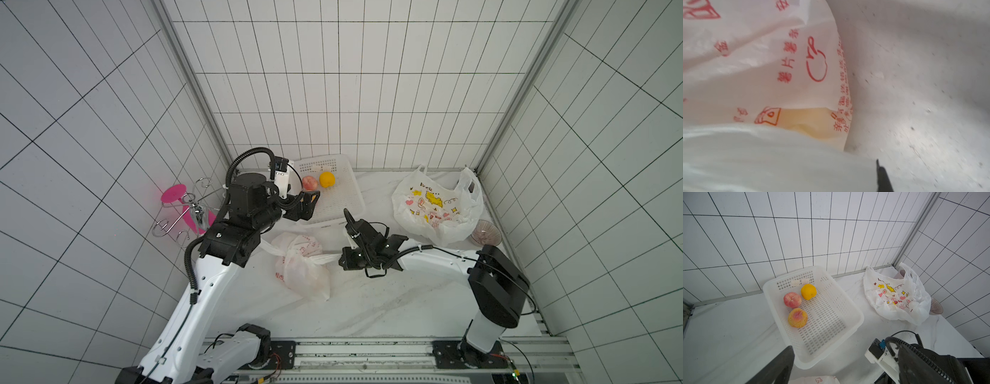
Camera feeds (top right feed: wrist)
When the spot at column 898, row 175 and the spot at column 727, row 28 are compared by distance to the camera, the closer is the spot at column 727, row 28.
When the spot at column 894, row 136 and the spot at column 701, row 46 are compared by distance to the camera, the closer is the spot at column 701, row 46.
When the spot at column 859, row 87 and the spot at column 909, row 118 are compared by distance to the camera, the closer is the spot at column 909, row 118.
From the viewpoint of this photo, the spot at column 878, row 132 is 6.9 inches away.
